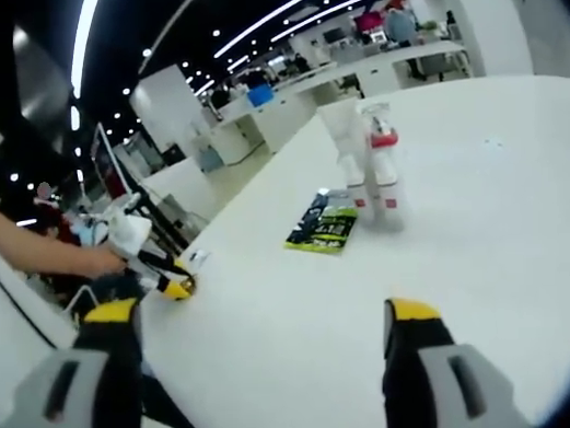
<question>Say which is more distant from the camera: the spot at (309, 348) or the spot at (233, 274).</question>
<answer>spot at (233, 274)</answer>
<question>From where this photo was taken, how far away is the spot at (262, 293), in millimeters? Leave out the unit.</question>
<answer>334</answer>
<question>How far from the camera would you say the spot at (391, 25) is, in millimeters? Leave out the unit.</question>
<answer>2554</answer>
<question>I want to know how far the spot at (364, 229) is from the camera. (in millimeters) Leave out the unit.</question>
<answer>338</answer>
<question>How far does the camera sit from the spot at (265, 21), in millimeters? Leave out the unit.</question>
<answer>3898</answer>
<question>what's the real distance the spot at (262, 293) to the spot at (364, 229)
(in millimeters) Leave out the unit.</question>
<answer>185</answer>
